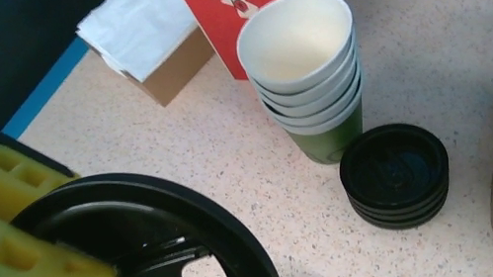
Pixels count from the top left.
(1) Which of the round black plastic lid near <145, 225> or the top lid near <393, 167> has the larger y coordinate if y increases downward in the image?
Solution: the round black plastic lid
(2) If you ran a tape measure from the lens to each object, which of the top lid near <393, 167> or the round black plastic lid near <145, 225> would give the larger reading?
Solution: the top lid
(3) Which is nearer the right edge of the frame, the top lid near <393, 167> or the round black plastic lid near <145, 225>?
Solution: the top lid
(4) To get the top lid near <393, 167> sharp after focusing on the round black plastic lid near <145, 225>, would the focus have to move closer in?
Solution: no
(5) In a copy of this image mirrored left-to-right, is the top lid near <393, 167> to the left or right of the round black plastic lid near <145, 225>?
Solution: left
